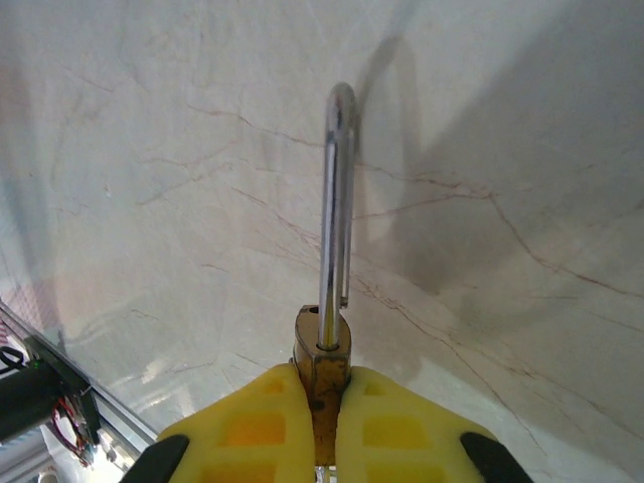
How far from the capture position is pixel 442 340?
0.095 m

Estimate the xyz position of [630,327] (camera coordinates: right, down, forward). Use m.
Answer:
(0.055, 0.015, 0.068)

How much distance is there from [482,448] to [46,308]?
1.453 feet

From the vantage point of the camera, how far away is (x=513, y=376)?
0.085 metres

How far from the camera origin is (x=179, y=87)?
0.447ft

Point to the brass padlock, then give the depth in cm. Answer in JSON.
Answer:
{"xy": [322, 347], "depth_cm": 8.3}

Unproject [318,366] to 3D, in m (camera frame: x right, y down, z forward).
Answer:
(0.000, 0.025, 0.081)

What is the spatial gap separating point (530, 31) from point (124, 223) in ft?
0.631

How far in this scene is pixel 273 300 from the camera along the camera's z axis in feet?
0.443

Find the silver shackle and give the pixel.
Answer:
(337, 201)

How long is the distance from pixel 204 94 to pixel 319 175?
53 millimetres

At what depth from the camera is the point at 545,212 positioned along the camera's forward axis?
0.072 metres

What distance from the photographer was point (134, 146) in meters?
0.171

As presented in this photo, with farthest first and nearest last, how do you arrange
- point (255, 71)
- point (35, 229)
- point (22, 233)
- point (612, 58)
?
1. point (22, 233)
2. point (35, 229)
3. point (255, 71)
4. point (612, 58)

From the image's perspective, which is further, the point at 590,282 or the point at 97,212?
the point at 97,212

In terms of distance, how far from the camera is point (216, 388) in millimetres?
183

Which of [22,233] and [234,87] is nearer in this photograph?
[234,87]

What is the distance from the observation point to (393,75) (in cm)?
8.4

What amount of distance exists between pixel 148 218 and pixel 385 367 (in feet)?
0.421
